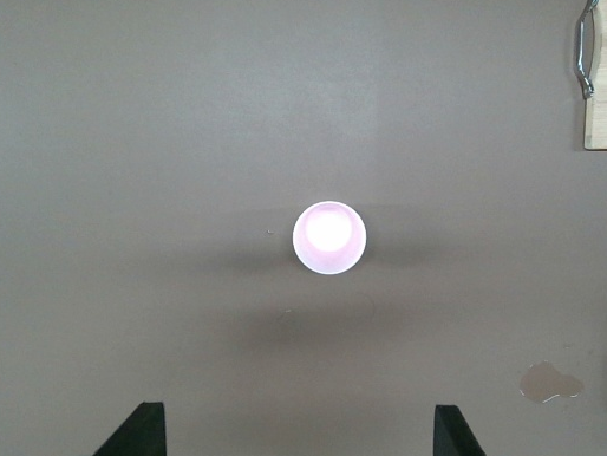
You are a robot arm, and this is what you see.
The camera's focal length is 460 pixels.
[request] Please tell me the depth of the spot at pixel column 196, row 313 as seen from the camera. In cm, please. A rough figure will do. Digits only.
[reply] 57
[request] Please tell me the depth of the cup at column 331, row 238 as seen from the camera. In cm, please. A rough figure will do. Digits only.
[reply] 55
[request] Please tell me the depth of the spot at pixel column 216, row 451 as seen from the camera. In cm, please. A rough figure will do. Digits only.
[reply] 60
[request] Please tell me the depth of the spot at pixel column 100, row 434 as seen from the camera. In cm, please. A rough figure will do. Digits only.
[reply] 60
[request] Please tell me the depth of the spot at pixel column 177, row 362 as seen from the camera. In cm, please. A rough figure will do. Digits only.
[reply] 58
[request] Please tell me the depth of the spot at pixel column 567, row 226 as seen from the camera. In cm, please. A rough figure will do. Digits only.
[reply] 54
